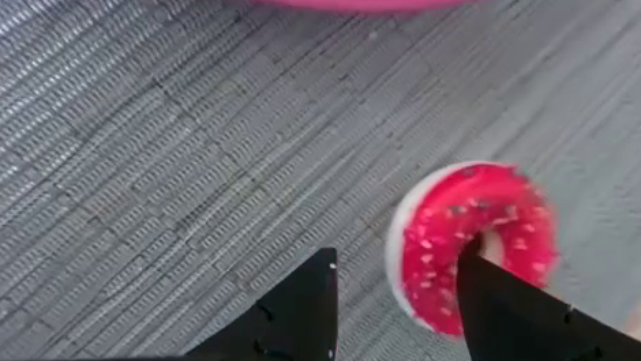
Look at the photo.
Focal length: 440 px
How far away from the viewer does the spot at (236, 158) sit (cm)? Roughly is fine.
About 13 cm from the camera.
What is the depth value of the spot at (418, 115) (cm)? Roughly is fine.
I'd estimate 15 cm.
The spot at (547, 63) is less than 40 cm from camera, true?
yes
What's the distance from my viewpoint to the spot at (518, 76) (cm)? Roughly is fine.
I'd say 17 cm.
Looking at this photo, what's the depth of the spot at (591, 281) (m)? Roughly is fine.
Approximately 0.20 m.
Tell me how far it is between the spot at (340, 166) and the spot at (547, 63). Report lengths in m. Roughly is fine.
I'd say 0.10 m.
